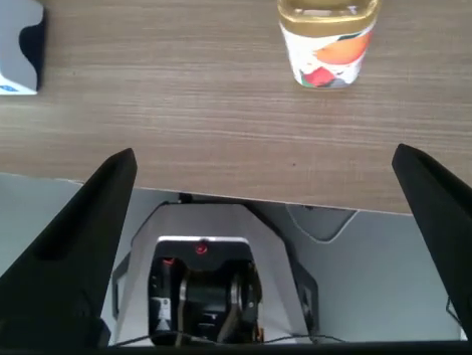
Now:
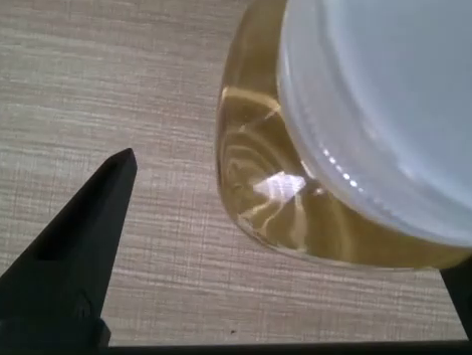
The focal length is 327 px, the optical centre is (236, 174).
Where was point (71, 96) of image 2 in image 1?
[184, 36]
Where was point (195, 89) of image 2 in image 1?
[258, 22]
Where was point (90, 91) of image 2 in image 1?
[195, 32]
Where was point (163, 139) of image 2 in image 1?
[240, 55]
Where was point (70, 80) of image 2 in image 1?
[183, 28]
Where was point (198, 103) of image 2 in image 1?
[260, 30]
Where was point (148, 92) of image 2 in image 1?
[229, 28]
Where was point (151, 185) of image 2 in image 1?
[234, 84]
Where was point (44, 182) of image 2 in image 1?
[172, 89]
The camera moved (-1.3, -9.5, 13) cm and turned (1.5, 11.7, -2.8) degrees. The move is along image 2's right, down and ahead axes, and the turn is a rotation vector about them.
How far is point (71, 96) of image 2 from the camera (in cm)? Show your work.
Match in image 1: (184, 36)
Lens distortion: small
With the camera's turn undone = (184, 36) rotated by (-1.5, -11.7, 2.8) degrees = (120, 35)
Shift in y = 35 - 96 = -61 px
Pixels from centre = 35 - 174 = -139 px
Depth = (focal length * move down - pixels from centre * move ahead) / shift = (327 * (-9.5) - (-139) * 13) / (-61) = (-3106.5 - (-1807)) / (-61) = -1299.5 / (-61) = 21.3 cm
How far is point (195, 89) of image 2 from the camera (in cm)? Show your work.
Match in image 1: (258, 22)
Lens distortion: small
With the camera's turn undone = (258, 22) rotated by (-1.5, -11.7, 2.8) degrees = (198, 31)
Shift in y = 31 - 89 = -58 px
Pixels from centre = 31 - 174 = -143 px
Depth = (focal length * move down - pixels from centre * move ahead) / shift = (327 * (-9.5) - (-143) * 13) / (-58) = (-3106.5 - (-1859)) / (-58) = -1247.5 / (-58) = 21.5 cm
